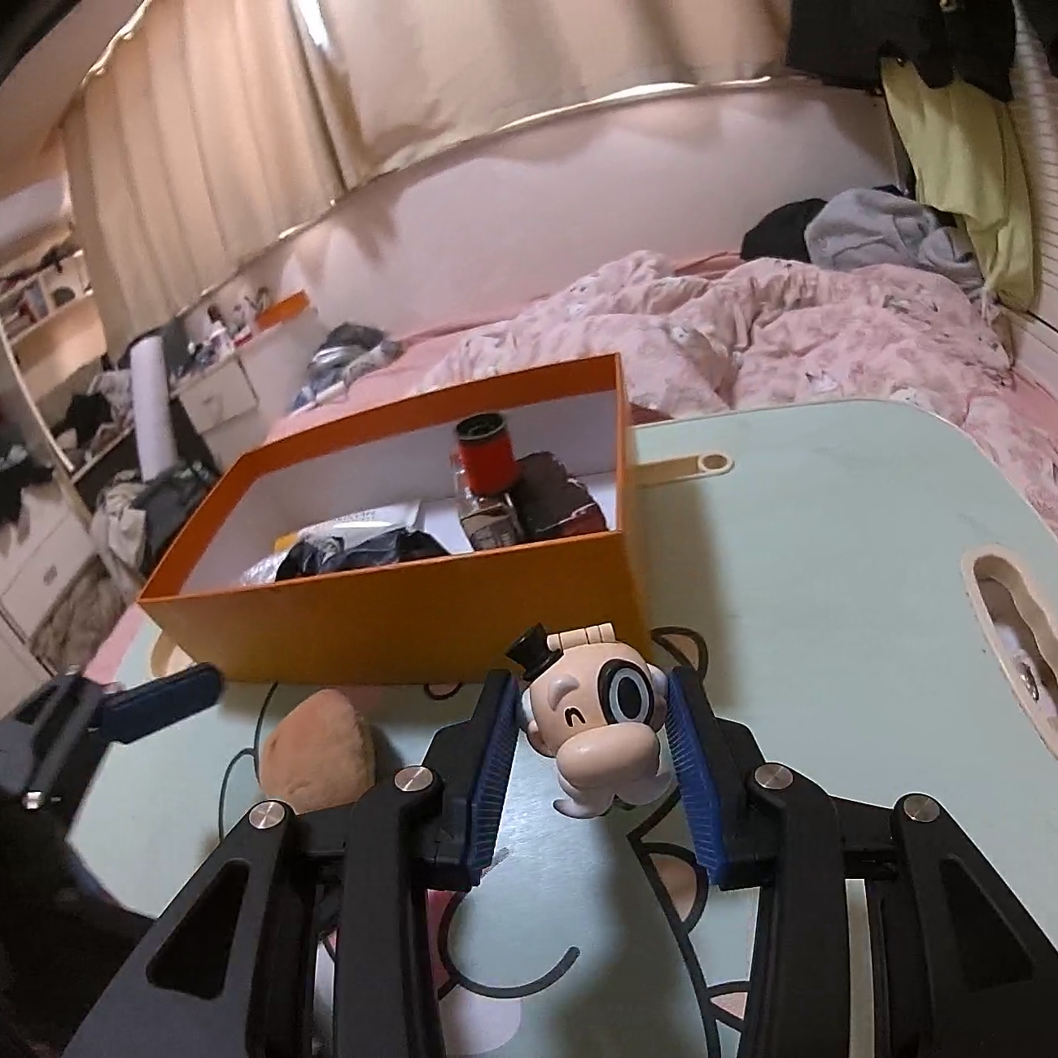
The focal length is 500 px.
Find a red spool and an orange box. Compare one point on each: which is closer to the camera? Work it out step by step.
Red spool: at (488, 461), depth ≈ 18.9 cm
Orange box: at (434, 618), depth ≈ 15.5 cm
Comparison: 15.5 < 18.9
Closer to the camera: orange box
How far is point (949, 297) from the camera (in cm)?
67.3
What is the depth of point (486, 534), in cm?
19.6
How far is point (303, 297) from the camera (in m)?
1.290
